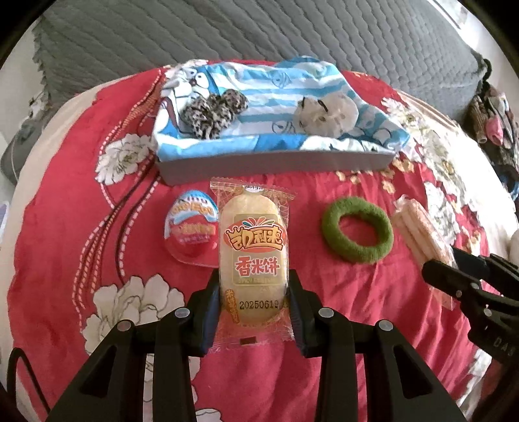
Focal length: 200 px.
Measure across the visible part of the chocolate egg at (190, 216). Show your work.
Real span ≈ 6.6 cm
Endpoints: (190, 263), (191, 189)
Apparent span = √((191 - 190)² + (263 - 189)²) = 74 px
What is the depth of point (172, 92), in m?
0.218
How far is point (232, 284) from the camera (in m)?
0.100
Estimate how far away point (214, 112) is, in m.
0.233
